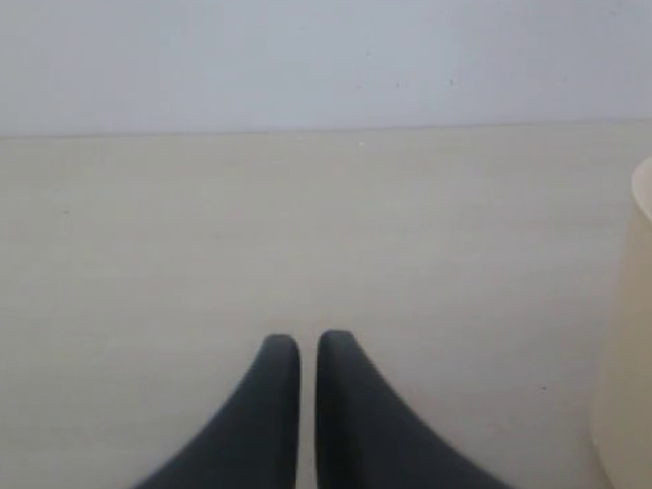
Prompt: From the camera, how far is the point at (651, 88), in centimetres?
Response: Around 68.6 centimetres

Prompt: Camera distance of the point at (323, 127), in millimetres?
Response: Around 687 millimetres

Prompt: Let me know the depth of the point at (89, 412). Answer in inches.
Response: Around 14.5 inches

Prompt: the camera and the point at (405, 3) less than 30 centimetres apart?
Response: No

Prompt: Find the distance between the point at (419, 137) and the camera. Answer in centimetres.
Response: Around 67.2 centimetres

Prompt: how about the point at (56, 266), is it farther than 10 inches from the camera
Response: Yes

